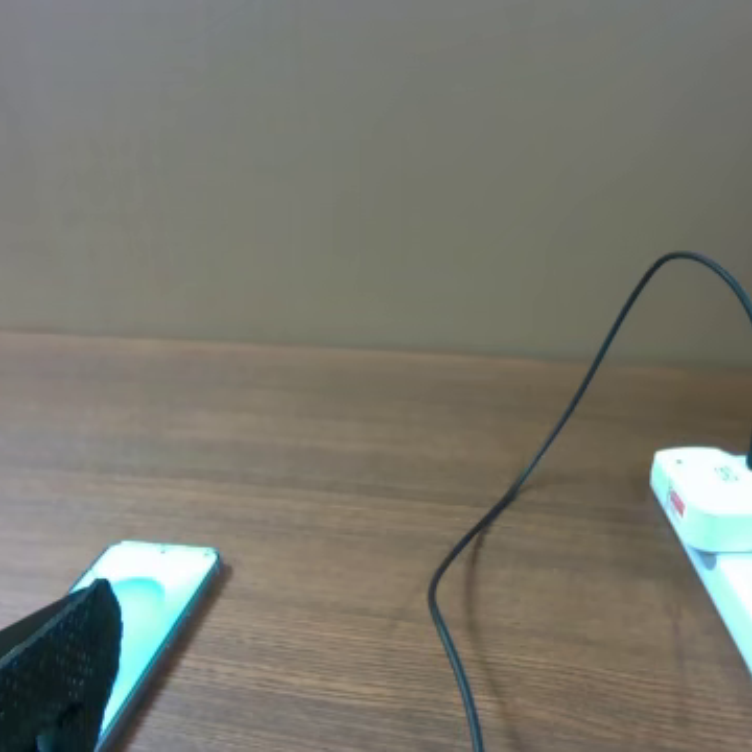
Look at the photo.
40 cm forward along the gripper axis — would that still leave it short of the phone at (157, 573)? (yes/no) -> no
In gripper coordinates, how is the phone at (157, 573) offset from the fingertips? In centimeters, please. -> 15.6 cm left, then 17.6 cm down, then 21.2 cm forward
